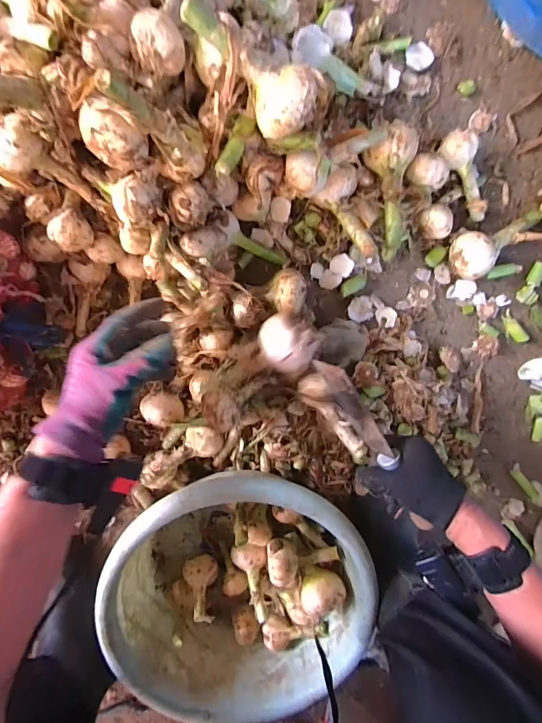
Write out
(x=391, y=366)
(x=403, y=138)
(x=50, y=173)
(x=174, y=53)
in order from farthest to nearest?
(x=391, y=366)
(x=403, y=138)
(x=50, y=173)
(x=174, y=53)

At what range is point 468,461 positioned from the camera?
0.540 m

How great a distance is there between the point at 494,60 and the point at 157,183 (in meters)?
0.489

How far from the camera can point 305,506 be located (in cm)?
41.2

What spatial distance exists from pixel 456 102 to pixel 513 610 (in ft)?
1.969

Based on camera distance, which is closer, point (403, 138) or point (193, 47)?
point (193, 47)

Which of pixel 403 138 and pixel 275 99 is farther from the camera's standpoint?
pixel 403 138

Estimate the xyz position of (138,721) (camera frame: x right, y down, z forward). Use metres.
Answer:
(-0.219, 0.592, 0.604)

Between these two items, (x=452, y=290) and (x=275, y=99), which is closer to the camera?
(x=275, y=99)

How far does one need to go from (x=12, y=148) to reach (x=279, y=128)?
238 millimetres

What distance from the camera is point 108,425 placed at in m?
0.330

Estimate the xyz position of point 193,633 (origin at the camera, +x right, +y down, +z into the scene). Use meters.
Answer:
(-0.114, 0.401, 0.541)

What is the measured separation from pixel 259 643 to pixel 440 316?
542 millimetres

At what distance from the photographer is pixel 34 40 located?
0.334 meters

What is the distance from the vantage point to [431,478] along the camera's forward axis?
0.366 m

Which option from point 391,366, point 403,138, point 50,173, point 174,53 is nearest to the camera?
point 174,53

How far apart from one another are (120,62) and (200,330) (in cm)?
27.1

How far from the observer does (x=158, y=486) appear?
0.493 metres

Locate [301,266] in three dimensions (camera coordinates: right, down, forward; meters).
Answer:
(0.042, -0.131, 0.507)

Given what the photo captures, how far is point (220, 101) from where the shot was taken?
0.334 m

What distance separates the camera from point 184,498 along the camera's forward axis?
1.312 feet

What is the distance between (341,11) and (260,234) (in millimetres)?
280

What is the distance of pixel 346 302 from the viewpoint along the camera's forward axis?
520 millimetres
